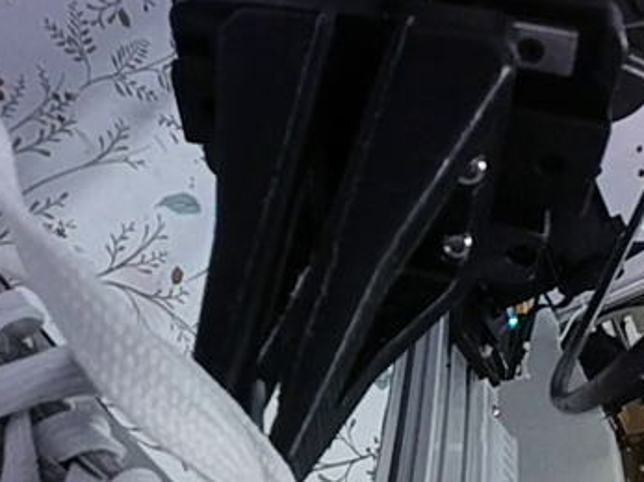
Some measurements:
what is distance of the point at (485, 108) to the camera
In this image, the depth of the point at (485, 108) is roughly 10.0 cm.
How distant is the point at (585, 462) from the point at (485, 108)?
The distance of the point at (485, 108) from the point at (585, 462) is about 66.7 cm.
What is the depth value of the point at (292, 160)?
From the lens, the point at (292, 160) is about 10.1 cm away.
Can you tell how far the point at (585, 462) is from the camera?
The depth of the point at (585, 462) is 64.5 cm.
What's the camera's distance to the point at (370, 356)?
The distance between the lens and the point at (370, 356) is 11.5 cm.
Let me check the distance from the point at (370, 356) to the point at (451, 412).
Straight-line distance, the point at (370, 356) to the point at (451, 412): 30.5 cm.
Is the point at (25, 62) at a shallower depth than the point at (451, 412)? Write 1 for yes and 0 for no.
1
